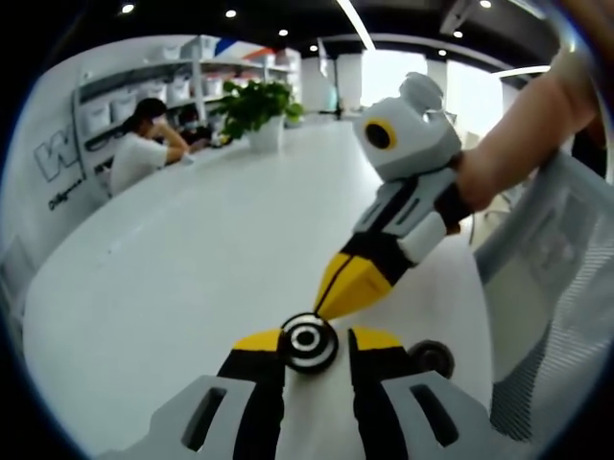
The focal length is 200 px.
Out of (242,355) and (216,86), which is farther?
(216,86)

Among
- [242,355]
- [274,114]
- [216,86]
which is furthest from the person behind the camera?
[216,86]

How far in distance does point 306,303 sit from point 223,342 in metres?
0.09

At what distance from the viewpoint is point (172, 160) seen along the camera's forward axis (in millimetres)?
807

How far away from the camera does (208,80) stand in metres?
1.68

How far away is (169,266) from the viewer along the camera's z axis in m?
0.23

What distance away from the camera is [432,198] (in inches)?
4.33

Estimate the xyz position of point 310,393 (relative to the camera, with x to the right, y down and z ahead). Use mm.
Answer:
(-2, 112, 113)

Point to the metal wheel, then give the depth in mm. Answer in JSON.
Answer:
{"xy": [309, 342], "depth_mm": 128}

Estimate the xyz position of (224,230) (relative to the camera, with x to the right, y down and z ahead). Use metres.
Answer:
(-0.133, -0.008, 0.287)

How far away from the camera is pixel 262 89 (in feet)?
1.84

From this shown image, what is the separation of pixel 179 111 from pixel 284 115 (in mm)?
2075

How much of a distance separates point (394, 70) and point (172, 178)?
5108 millimetres

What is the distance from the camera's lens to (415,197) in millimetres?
125

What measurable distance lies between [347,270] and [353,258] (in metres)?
0.01

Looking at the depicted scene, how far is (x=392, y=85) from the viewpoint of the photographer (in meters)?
3.52

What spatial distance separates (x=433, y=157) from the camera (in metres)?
0.12

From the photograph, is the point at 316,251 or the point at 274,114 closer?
the point at 316,251
